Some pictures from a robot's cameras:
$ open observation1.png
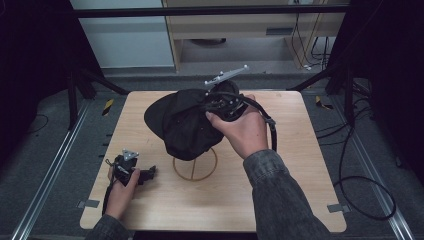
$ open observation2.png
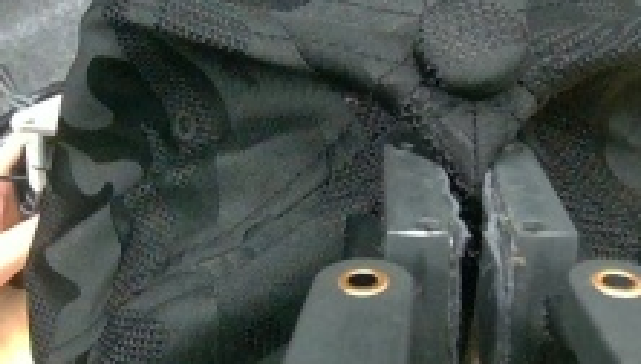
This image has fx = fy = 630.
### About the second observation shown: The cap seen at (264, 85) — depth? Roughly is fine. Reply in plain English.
Measured from the camera, the cap seen at (264, 85) is 11 centimetres away.

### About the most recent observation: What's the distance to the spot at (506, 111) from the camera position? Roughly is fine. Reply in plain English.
Looking through the camera, the spot at (506, 111) is about 10 centimetres away.

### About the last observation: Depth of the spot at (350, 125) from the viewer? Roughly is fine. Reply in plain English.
Relative to the camera, the spot at (350, 125) sits at a depth of 11 centimetres.

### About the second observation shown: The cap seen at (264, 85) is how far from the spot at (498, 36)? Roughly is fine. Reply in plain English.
The segment joining the spot at (498, 36) and the cap seen at (264, 85) has a length of 4 centimetres.

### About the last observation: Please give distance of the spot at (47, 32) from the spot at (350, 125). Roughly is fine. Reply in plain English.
From the spot at (47, 32) to the spot at (350, 125) it is 152 centimetres.

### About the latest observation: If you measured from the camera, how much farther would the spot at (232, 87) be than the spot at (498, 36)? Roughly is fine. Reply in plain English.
The range offset of the spot at (232, 87) beyond the spot at (498, 36) is 2 centimetres.

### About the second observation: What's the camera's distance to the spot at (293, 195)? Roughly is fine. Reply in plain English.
From the lens, the spot at (293, 195) is about 12 centimetres away.

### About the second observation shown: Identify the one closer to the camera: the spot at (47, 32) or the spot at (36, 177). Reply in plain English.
In the depth comparison of the spot at (47, 32) and the spot at (36, 177), the closer one is the spot at (36, 177).

